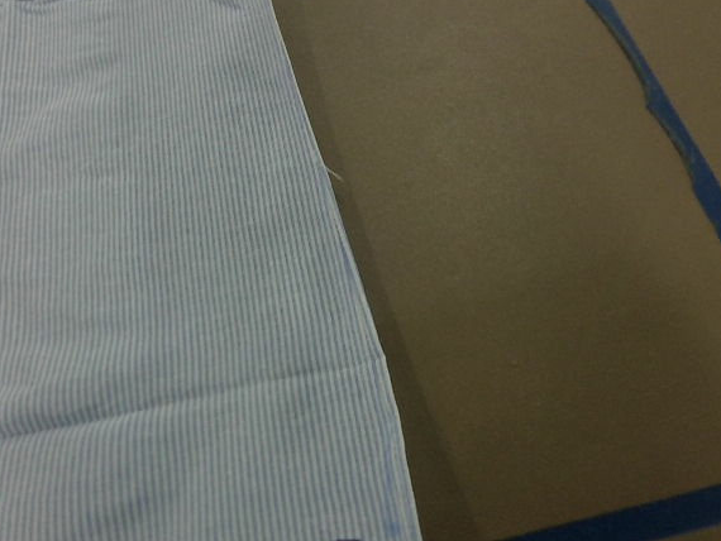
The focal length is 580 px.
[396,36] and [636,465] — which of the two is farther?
[396,36]

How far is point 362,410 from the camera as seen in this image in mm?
196

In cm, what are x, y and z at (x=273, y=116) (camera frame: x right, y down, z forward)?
(-3.8, -6.7, 25.6)

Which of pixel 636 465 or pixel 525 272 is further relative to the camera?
pixel 525 272

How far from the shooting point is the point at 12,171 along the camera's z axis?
0.267 metres

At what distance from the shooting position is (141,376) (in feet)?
0.701

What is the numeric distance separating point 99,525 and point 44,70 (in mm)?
222

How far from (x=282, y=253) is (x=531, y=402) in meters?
0.106

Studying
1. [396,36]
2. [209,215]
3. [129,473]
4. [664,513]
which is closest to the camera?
[664,513]

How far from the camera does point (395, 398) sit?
0.197 metres

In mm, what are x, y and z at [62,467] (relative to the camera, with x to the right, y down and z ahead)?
(-102, 67, 204)

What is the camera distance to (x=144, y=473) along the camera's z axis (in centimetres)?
19.9

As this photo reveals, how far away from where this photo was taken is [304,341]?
0.210 meters

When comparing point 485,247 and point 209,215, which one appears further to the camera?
point 209,215

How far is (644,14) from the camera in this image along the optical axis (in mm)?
249

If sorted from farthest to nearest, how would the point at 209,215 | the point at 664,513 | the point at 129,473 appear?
the point at 209,215
the point at 129,473
the point at 664,513

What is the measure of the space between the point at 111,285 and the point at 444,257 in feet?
0.428

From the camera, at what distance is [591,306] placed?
0.655 ft

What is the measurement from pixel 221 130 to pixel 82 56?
9.7cm

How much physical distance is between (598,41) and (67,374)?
252 millimetres

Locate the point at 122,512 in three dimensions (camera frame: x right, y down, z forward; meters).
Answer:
(-0.077, 0.079, 0.194)

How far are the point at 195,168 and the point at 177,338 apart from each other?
76mm

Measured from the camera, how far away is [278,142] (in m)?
0.250
